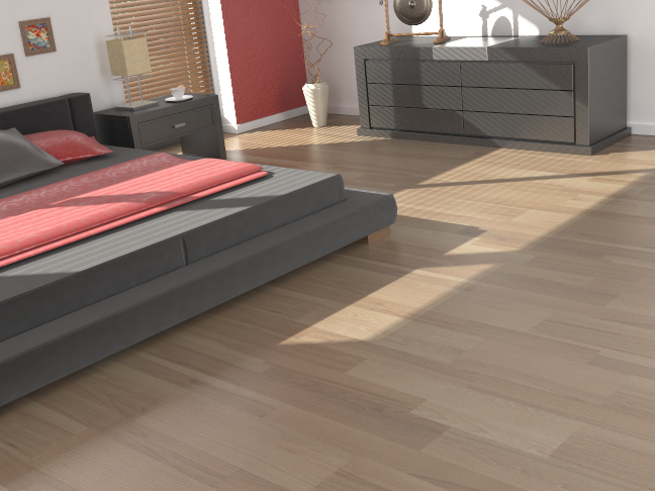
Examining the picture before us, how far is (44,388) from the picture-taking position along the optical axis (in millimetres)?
2945

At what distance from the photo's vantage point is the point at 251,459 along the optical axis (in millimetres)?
2410

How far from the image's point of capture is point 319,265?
379 cm

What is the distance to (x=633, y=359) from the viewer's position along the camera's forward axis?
2.72m

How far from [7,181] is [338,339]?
84.1 inches

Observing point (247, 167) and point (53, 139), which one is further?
point (53, 139)

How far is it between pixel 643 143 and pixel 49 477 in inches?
157

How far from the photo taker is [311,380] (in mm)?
2806

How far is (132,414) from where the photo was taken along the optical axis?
2.71m

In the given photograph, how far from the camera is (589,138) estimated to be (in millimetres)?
5066

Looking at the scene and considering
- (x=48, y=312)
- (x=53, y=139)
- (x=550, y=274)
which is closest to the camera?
(x=48, y=312)

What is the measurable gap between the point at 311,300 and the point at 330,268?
0.34m

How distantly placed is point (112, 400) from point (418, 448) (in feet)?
3.33

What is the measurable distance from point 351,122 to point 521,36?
1519 millimetres

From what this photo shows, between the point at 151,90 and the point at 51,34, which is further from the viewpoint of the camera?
the point at 151,90

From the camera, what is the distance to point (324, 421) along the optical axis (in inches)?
101

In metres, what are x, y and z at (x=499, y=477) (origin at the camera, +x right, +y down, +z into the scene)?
(0.43, 0.57, 2.21)

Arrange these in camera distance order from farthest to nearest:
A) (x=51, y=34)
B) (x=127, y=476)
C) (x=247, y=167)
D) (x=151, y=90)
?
(x=151, y=90) > (x=51, y=34) > (x=247, y=167) > (x=127, y=476)

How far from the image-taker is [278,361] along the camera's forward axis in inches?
117

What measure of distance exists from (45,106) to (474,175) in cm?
248

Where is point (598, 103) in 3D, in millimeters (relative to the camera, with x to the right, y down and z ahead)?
(1551, -812, 5090)

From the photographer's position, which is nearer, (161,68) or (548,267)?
(548,267)

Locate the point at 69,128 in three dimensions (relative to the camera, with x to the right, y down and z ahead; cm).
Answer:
(-153, -69, 532)
